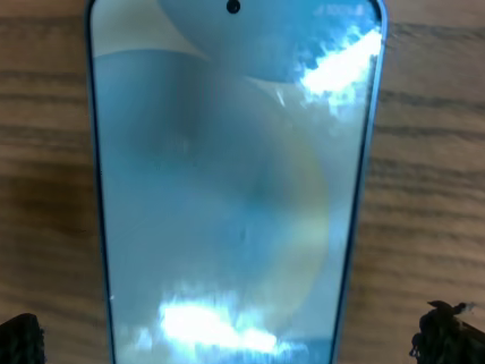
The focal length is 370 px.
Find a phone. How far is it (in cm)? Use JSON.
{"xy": [234, 83], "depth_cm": 10.0}
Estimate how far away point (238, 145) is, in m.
0.106
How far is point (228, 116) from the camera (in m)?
0.103
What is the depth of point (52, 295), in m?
0.126
